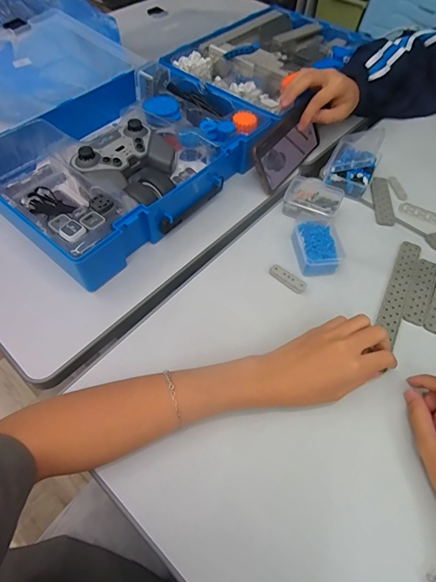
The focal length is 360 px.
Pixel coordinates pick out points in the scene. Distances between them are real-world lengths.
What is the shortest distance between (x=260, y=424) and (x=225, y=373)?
0.066m

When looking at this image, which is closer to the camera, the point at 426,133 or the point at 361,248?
the point at 361,248

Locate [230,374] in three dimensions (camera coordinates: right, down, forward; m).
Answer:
(0.012, 0.081, 0.349)

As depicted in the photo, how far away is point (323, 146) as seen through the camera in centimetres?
61.1

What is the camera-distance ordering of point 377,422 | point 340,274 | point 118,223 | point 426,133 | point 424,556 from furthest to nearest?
point 426,133 → point 340,274 → point 118,223 → point 377,422 → point 424,556

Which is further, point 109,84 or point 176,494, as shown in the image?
point 109,84

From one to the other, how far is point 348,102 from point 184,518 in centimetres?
58.6

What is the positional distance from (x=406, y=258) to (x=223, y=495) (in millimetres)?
366

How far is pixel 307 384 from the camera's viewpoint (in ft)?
1.125

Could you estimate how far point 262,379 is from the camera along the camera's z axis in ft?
1.133

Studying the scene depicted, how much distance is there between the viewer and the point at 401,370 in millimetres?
400

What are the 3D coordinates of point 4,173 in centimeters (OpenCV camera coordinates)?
(-31.0, -16.9, 50.5)

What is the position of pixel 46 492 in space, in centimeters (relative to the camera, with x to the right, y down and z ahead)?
(-40.2, 47.2, 82.7)

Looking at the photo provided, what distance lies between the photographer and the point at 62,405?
315mm

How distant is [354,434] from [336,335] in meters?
0.099

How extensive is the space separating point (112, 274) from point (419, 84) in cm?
64.3

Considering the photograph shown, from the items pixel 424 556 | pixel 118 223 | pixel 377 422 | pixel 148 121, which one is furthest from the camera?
pixel 148 121

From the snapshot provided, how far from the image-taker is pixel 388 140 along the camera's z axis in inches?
24.58

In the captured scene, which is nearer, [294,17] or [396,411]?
[396,411]

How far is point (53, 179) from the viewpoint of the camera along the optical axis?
0.504 metres

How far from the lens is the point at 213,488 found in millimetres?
337

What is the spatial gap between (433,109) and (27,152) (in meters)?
0.713

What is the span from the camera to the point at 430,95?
2.145ft
